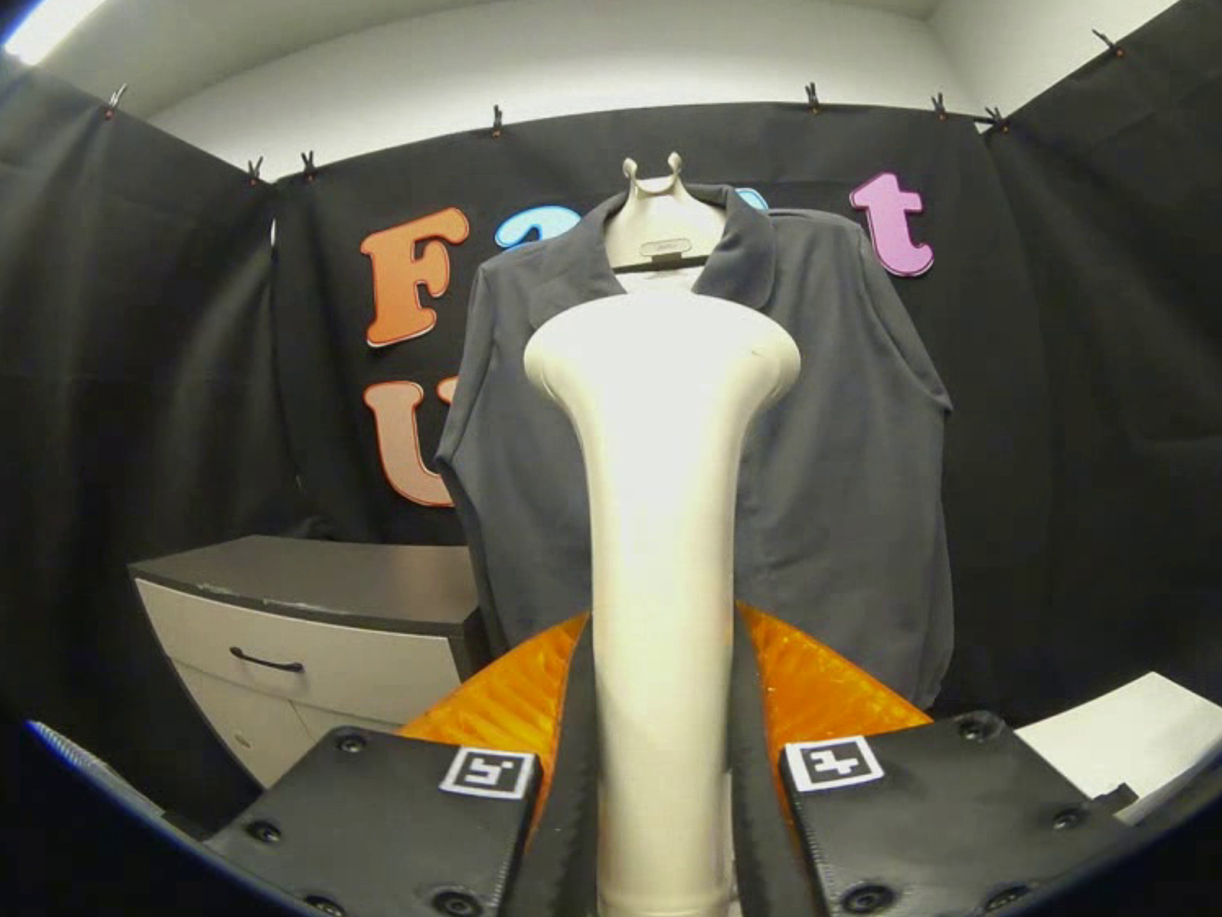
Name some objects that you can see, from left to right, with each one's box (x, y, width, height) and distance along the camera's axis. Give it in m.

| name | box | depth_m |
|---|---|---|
| white drawer cabinet | [132, 538, 355, 250] | 0.412 |
| black curtain | [274, 105, 775, 603] | 1.038 |
| orange letter | [359, 208, 110, 140] | 1.090 |
| orange letter | [363, 381, 90, 127] | 1.085 |
| dark gray shirt | [436, 185, 516, 521] | 0.425 |
| blue letter | [495, 206, 85, 44] | 1.089 |
| white clothes hanger | [604, 152, 121, 121] | 0.506 |
| purple letter | [850, 173, 84, 105] | 1.045 |

